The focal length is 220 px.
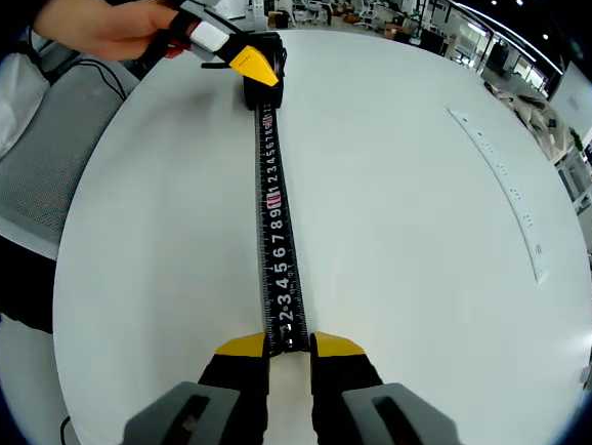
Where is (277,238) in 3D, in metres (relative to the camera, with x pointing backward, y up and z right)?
(-0.140, -0.010, -0.012)

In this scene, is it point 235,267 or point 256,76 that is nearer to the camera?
point 235,267

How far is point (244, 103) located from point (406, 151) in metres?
0.197

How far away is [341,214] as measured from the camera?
165 millimetres

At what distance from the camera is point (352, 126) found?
0.215 meters

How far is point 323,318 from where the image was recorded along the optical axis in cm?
13.1

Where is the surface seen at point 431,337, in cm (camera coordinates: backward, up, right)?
(-12.2, -8.4, 10.2)

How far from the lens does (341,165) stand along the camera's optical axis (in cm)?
18.7

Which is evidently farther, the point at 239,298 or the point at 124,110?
the point at 124,110

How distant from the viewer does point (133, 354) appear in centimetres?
10.8

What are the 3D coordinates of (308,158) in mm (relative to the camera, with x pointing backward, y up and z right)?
(-190, 58, 12)

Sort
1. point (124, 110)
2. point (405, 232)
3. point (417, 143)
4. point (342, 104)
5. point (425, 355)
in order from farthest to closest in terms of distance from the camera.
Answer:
1. point (124, 110)
2. point (342, 104)
3. point (417, 143)
4. point (405, 232)
5. point (425, 355)

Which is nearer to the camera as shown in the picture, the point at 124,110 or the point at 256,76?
the point at 256,76

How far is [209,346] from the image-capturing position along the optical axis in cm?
11.9

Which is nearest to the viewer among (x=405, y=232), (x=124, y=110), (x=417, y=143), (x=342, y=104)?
(x=405, y=232)

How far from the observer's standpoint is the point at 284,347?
4.12 inches

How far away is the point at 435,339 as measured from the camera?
12.0cm

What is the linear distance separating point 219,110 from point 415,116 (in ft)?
0.837

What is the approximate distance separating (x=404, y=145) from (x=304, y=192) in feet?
0.432

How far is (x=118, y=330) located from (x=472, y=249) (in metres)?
0.320

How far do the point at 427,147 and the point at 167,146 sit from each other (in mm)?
297

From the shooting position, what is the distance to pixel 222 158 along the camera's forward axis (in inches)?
7.48

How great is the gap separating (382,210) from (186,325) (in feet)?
0.567
